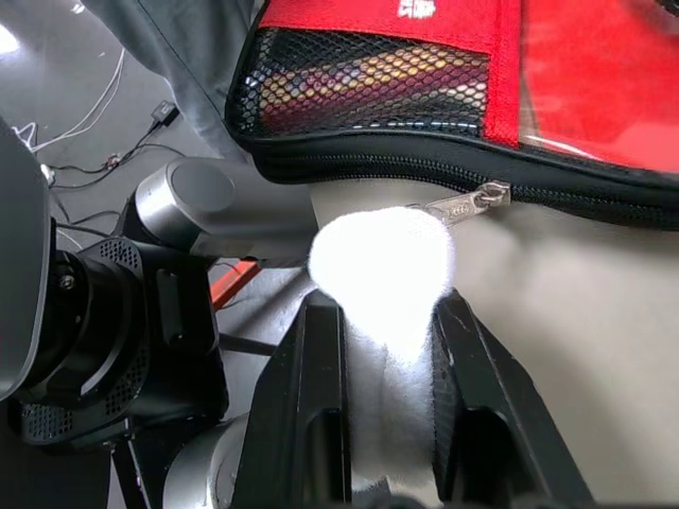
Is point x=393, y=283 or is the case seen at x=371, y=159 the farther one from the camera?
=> The case seen at x=371, y=159 sits farther back.
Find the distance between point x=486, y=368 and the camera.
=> That's 0.067 m.
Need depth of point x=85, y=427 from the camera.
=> It's roughly 0.246 m from the lens.
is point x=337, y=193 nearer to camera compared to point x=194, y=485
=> Yes
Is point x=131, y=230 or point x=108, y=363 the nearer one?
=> Pretty sure it's point x=108, y=363.
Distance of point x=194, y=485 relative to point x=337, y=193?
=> Around 0.196 m.
